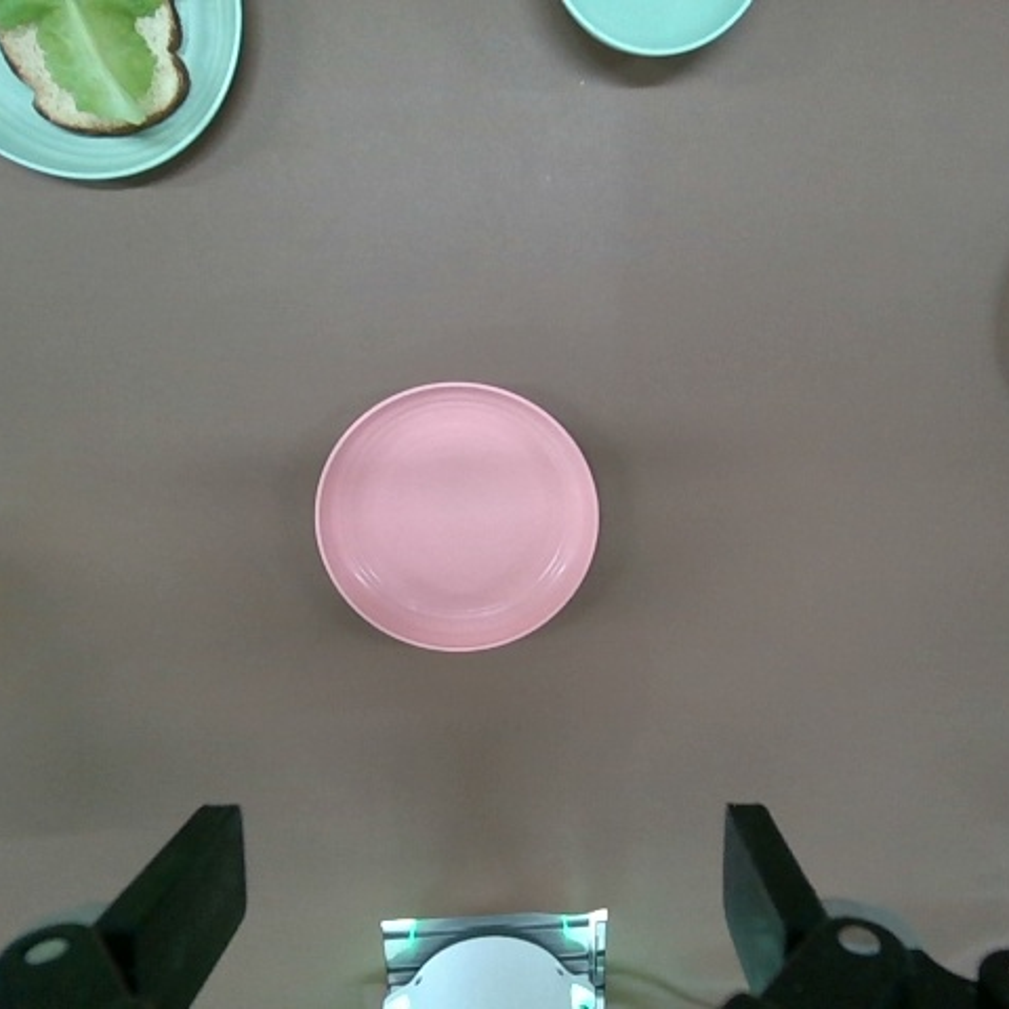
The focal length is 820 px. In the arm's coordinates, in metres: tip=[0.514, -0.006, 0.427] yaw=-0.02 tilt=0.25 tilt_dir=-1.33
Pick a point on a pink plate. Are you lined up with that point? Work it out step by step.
Pink plate: at (461, 518)
Going straight down, the gripper lands at: (483, 408)
Error right in the image: about -0.019 m
Error up in the image: about -0.080 m
Image right, in the arm's axes = (cos(yaw), sin(yaw)) = (cos(-0.02), sin(-0.02)) = (1.000, -0.020)
Image up, in the arm's axes = (-sin(yaw), cos(yaw)) = (0.020, 1.000)
Move = error right * image right + error up * image up = -0.019 * (1.000, -0.020) + (-0.080) * (0.020, 1.000) = (-0.021, -0.080) m
New position = tip + move = (0.514, -0.006) + (-0.021, -0.080) = (0.493, -0.086) m
Length of the move = sqrt((-0.021)^2 + (-0.080)^2) = 0.083 m
Lined up (within 0.02 m)? 0.083 >= 0.02, so no
